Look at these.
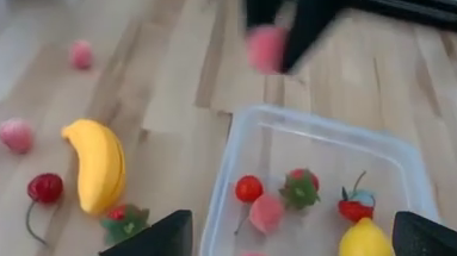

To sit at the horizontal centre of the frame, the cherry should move right.
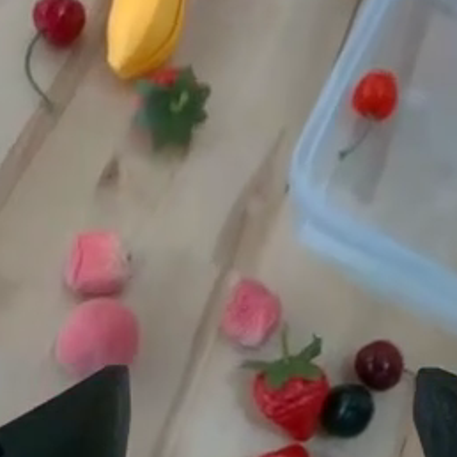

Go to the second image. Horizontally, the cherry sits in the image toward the right.
